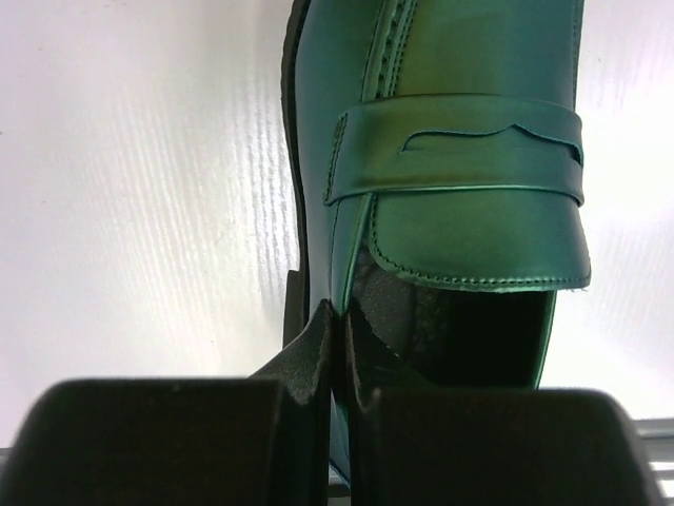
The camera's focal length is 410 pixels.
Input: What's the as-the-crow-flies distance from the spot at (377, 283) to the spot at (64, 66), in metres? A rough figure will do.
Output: Close to 0.20 metres.
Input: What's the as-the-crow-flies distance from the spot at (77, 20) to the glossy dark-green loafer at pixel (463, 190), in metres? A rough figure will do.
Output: Close to 0.21 metres.
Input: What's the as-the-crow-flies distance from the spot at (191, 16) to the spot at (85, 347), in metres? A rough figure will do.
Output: Close to 0.22 metres.
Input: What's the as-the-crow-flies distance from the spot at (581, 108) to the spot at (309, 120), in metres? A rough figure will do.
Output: Close to 0.17 metres.
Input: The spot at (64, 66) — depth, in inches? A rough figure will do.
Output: Depth: 8 inches.
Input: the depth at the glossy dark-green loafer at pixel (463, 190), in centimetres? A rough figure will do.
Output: That's 11 centimetres.
